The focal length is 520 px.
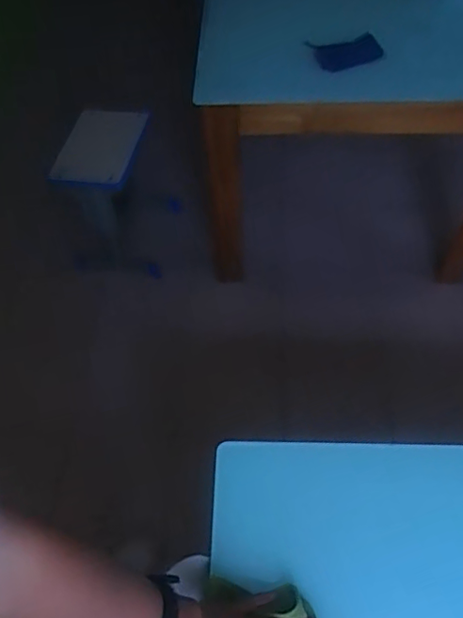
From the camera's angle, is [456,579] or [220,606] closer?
[220,606]

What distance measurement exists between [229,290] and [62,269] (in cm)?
57.3

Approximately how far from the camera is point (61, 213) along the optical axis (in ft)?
5.804

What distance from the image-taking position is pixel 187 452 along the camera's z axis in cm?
171.8

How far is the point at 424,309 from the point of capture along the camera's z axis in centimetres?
173.7

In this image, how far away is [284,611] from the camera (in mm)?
585

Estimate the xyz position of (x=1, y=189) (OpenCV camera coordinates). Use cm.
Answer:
(-72.7, -37.7, 166.5)

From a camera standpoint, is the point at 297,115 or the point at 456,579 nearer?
the point at 297,115

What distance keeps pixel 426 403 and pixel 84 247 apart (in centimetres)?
125.1

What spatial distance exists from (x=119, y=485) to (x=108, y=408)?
25.0cm

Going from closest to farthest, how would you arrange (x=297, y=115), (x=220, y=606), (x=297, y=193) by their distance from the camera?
(x=220, y=606) < (x=297, y=115) < (x=297, y=193)

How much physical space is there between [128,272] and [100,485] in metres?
0.705

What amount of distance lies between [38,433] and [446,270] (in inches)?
56.53

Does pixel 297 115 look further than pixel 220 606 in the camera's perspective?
Yes

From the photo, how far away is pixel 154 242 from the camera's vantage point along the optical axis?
70.56 inches

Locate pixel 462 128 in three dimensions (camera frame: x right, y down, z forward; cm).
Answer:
(53.5, -41.8, 121.3)

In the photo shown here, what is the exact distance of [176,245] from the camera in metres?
1.800

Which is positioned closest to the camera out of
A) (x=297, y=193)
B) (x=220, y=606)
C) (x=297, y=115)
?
(x=220, y=606)

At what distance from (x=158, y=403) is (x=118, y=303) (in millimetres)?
368

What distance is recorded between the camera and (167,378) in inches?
69.93

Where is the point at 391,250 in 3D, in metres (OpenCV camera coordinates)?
(0.549, -0.199, 1.793)

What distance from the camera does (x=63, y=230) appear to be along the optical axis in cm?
178.6

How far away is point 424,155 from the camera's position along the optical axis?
170.4 centimetres
